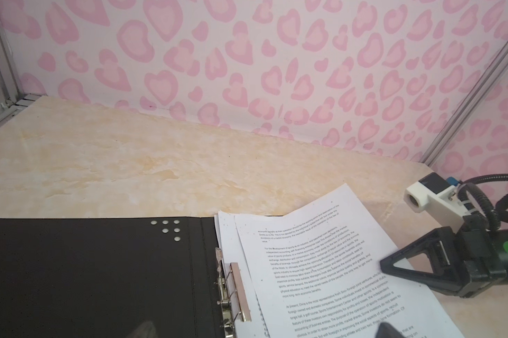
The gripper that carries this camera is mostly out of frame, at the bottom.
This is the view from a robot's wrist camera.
Report the distance the sheet at (314, 251) lies ahead of the fingertips along the gripper's heading. (in cm)
22.9
State the lateral offset of the sheet at (314, 251) with respect to the gripper tips. (in cm) Positive means right.
+8.3
